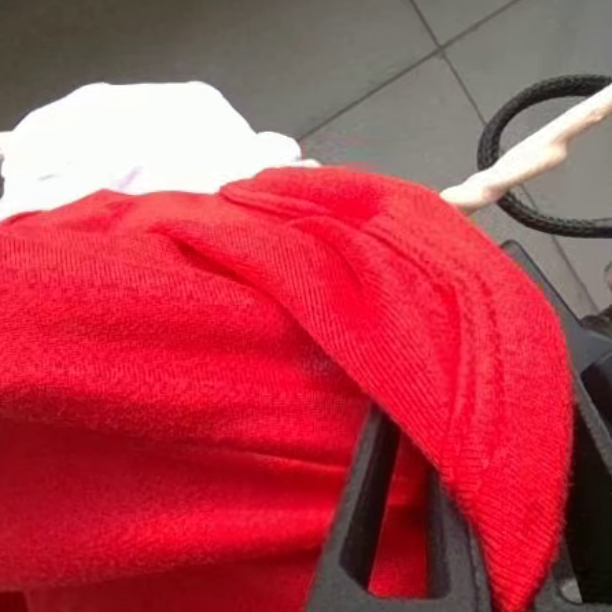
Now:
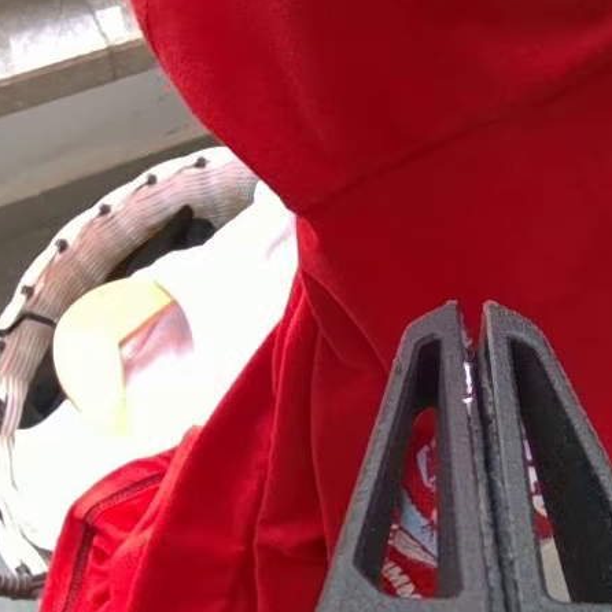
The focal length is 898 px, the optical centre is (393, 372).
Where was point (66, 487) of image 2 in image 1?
out of view
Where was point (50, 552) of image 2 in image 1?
out of view
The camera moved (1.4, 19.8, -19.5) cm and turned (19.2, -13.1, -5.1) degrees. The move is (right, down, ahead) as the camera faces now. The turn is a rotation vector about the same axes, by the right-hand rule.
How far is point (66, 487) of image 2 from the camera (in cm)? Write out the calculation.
Match in image 1: out of view, so can't triangulate
Depth ≈ 58.8 cm
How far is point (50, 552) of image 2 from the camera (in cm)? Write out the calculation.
Match in image 1: out of view, so can't triangulate
Depth ≈ 59.2 cm
